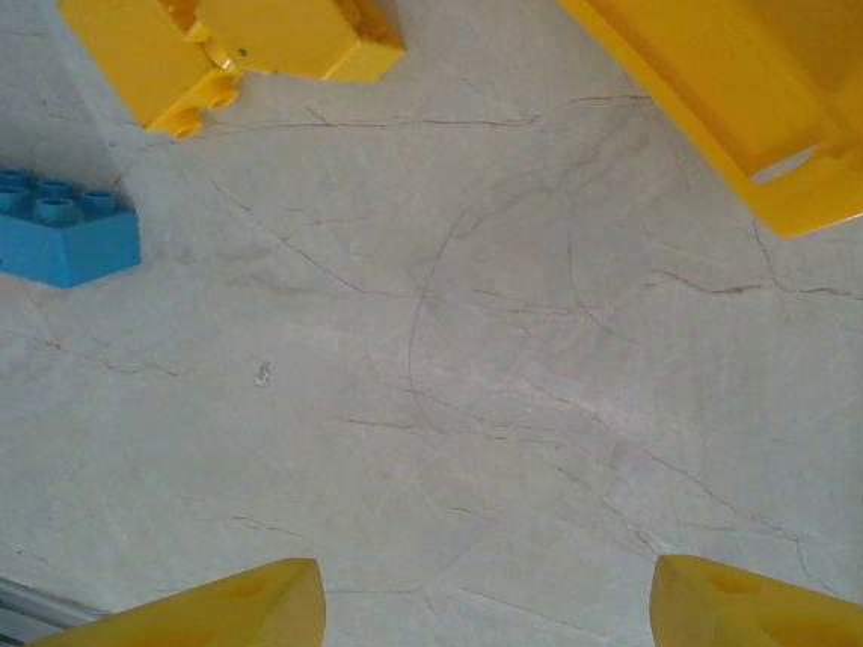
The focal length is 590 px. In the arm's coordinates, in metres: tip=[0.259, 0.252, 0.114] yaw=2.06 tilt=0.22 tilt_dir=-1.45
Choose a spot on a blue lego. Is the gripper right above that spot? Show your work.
Blue lego: at (61, 226)
Where the gripper would land: (550, 357)
Error right in the image ≈ -0.143 m
Error up in the image ≈ 0.042 m
Image right, in the arm's axes = (cos(yaw), sin(yaw)) = (cos(2.06), sin(2.06)) = (-0.470, 0.883)
Image up, in the arm's axes = (-sin(yaw), cos(yaw)) = (-0.883, -0.470)
Move = error right × image right + error up × image up = -0.143 × (-0.470, 0.883) + 0.042 × (-0.883, -0.470) = (0.030, -0.146) m
New position = tip + move = (0.259, 0.252) + (0.030, -0.146) = (0.289, 0.106) m
Length of the move = √(0.030² + (-0.146)²) = 0.149 m
Lined up (within 0.02 m)? 0.149 ≥ 0.02, so no
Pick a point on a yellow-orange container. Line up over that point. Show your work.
Yellow-orange container: at (785, 91)
Where the gripper would land: (550, 357)
Error right in the image ≈ 0.044 m
Error up in the image ≈ 0.073 m
Image right, in the arm's axes = (cos(yaw), sin(yaw)) = (cos(2.06), sin(2.06)) = (-0.470, 0.883)
Image up, in the arm's axes = (-sin(yaw), cos(yaw)) = (-0.883, -0.470)
Move = error right × image right + error up × image up = 0.044 × (-0.470, 0.883) + 0.073 × (-0.883, -0.470) = (-0.085, 0.005) m
New position = tip + move = (0.259, 0.252) + (-0.085, 0.005) = (0.174, 0.257) m
Length of the move = √((-0.085)² + 0.005²) = 0.085 m
Lined up already (within 0.02 m)? 0.085 ≥ 0.02, so no
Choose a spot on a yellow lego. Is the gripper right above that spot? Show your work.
Yellow lego: at (227, 53)
Where the gripper would land: (550, 357)
Error right in the image ≈ -0.076 m
Error up in the image ≈ 0.085 m
Image right, in the arm's axes = (cos(yaw), sin(yaw)) = (cos(2.06), sin(2.06)) = (-0.470, 0.883)
Image up, in the arm's axes = (-sin(yaw), cos(yaw)) = (-0.883, -0.470)
Move = error right × image right + error up × image up = -0.076 × (-0.470, 0.883) + 0.085 × (-0.883, -0.470) = (-0.039, -0.107) m
New position = tip + move = (0.259, 0.252) + (-0.039, -0.107) = (0.220, 0.145) m
Length of the move = √((-0.039)² + (-0.107)²) = 0.114 m
Lined up (within 0.02 m)? 0.114 ≥ 0.02, so no
